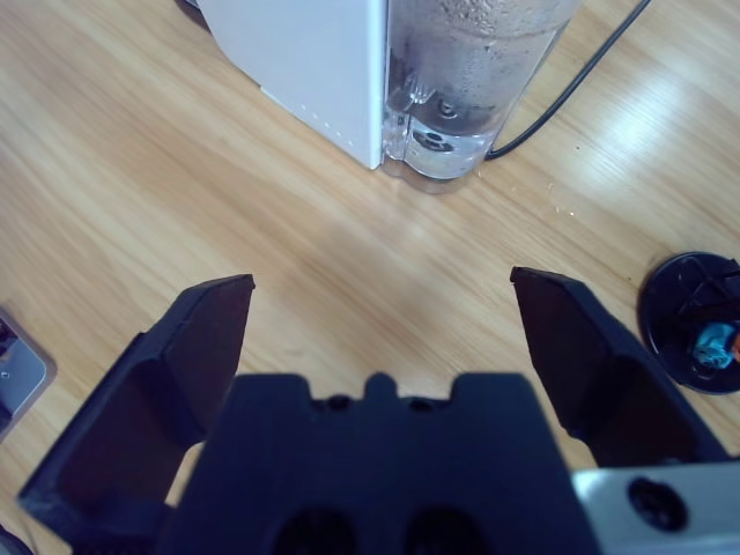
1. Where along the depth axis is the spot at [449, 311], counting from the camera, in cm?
I'd estimate 26.4 centimeters.
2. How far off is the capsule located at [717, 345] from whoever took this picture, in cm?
The camera is 22.3 centimeters from the capsule located at [717, 345].
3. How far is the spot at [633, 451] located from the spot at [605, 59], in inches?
My estimate is 14.9 inches.
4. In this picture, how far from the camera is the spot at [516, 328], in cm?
Approximately 26.3 centimeters.
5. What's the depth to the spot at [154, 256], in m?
About 0.267 meters.
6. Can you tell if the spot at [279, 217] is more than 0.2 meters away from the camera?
yes
